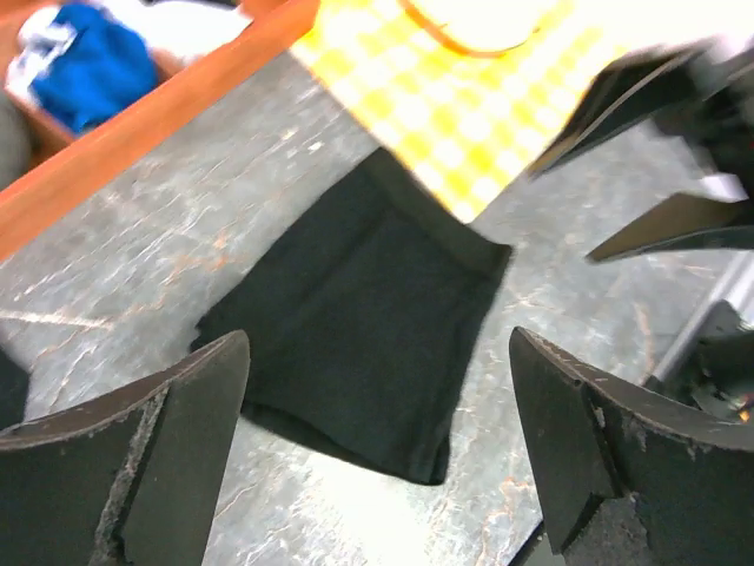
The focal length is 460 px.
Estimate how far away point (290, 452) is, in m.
0.298
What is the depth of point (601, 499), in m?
0.087
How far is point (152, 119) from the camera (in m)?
0.306
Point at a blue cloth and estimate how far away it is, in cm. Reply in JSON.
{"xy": [106, 71], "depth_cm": 28.6}
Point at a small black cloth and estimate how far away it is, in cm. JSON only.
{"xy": [362, 307], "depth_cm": 35.1}
